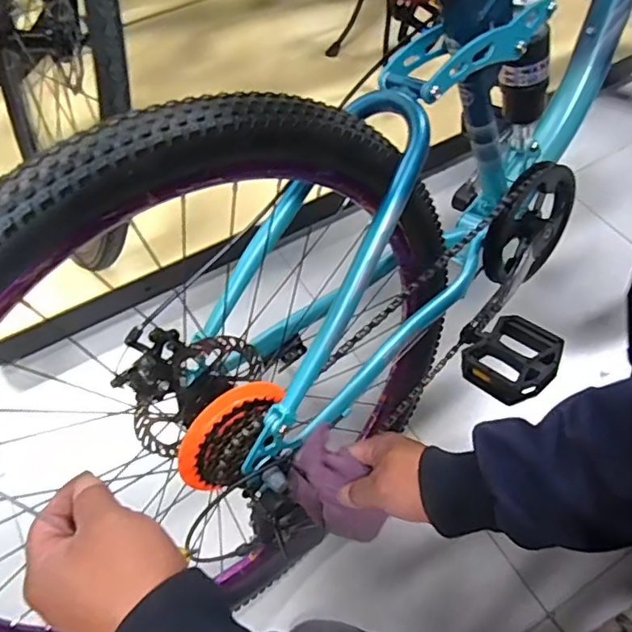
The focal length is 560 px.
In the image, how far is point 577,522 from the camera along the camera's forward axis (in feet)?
1.310

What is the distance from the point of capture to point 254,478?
1.755 ft

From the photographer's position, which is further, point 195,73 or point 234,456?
point 195,73

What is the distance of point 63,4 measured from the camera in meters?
0.792

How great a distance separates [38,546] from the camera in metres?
0.327

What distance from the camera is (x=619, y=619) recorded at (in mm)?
734

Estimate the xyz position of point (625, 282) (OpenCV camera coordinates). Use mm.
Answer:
(567, -61, 1018)

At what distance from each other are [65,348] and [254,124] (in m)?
0.760

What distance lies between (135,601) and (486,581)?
0.637 metres

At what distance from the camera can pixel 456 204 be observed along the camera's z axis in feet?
2.582

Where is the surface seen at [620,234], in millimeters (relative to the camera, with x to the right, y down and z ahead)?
(591, -158, 1080)

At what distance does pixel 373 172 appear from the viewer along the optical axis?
1.727 feet

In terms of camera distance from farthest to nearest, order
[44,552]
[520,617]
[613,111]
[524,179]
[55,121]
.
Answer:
[613,111] → [55,121] → [520,617] → [524,179] → [44,552]

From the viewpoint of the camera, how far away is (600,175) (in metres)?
1.181

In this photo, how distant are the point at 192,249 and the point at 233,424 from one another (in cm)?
58.4

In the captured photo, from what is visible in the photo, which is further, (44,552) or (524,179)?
(524,179)

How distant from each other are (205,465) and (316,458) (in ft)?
0.352

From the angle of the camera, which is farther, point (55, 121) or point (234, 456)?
point (55, 121)

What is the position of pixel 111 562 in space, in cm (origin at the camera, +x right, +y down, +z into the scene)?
(-11.3, 13.6, 30.6)

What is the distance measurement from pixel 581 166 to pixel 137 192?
1.100 m

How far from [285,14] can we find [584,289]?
3.198 feet

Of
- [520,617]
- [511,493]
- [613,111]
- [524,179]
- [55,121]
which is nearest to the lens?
[511,493]

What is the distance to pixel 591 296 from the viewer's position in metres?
1.017
